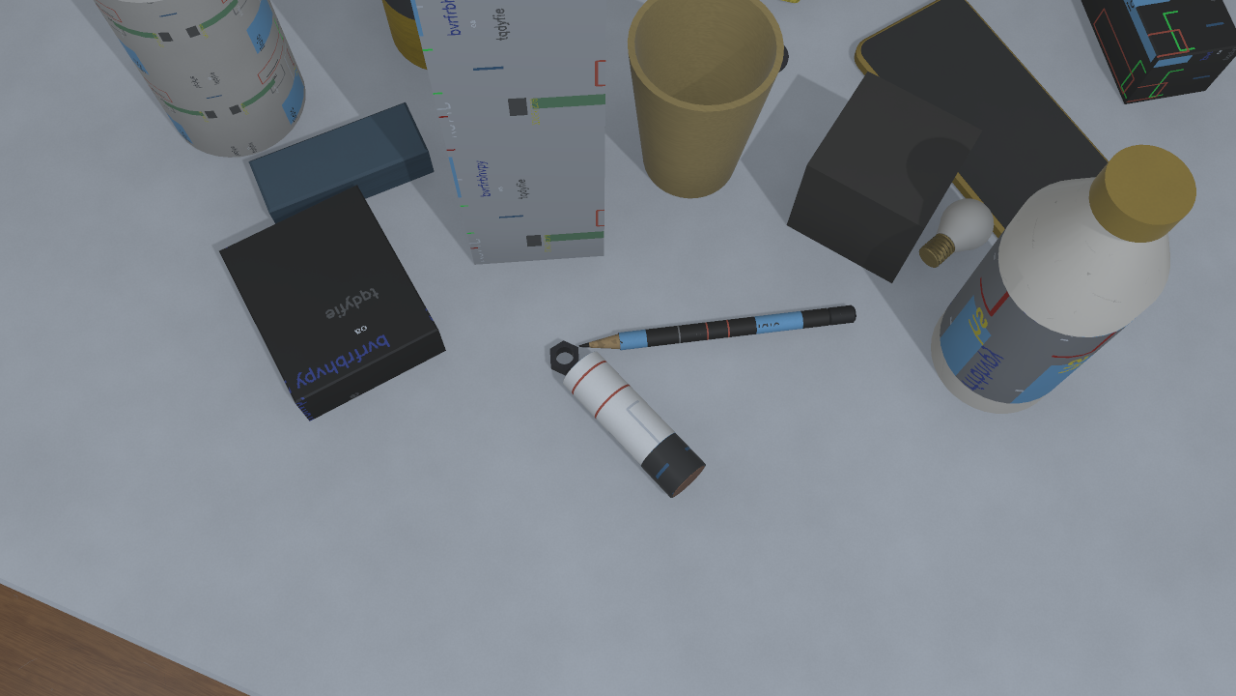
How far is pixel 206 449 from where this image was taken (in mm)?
496

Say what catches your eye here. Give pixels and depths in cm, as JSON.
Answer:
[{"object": "pen", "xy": [726, 329], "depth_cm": 51.2}, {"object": "bulb", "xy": [959, 231], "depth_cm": 51.8}]

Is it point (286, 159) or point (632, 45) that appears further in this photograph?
point (286, 159)

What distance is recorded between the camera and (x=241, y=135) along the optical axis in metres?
0.527

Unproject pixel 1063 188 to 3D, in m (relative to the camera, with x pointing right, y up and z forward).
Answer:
(0.162, 0.058, 0.409)

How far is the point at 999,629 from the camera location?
47.4 cm

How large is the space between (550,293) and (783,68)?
170 millimetres

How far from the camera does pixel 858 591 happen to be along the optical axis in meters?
0.479

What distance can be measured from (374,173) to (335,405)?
0.110 metres

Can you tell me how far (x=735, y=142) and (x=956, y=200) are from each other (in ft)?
0.411

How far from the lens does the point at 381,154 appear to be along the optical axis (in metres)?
0.526

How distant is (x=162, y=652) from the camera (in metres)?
0.466

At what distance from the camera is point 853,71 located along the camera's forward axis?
0.572m

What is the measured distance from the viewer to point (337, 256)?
1.643 feet

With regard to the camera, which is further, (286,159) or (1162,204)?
(286,159)

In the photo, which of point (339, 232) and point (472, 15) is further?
point (339, 232)

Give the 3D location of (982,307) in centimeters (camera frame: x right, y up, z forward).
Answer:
(14.6, 1.6, 45.0)

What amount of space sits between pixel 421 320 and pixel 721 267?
5.63 inches
